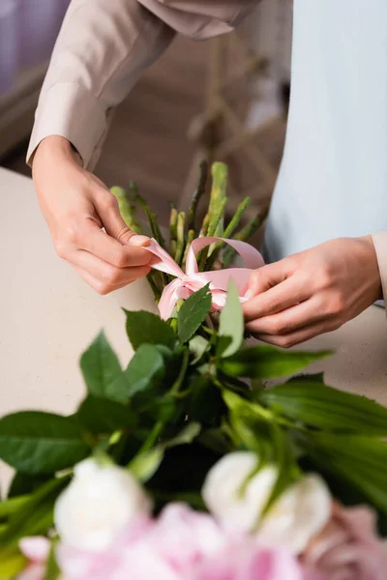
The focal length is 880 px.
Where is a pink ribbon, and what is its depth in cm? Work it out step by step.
Location: (203, 277)
Endpoints: (153, 267), (263, 264)
Span in the image = √((263 − 153)² + (267 − 264)²) = 110 px
Real span ≈ 11.1 cm
Distance from the camera = focal length × real span ÷ span in the image = 880 × 11.1 ÷ 110 = 88.8 cm
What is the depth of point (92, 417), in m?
0.569
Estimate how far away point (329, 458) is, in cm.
56.9
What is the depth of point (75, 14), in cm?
106.5
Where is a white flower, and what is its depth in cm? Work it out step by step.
Location: (253, 497)
Endpoints: (205, 480), (325, 523)
Span in the image = √((325 − 205)² + (523 − 480)²) = 127 px
Real span ≈ 7.5 cm
Distance from the camera = focal length × real span ÷ span in the image = 880 × 7.5 ÷ 127 = 52.0 cm
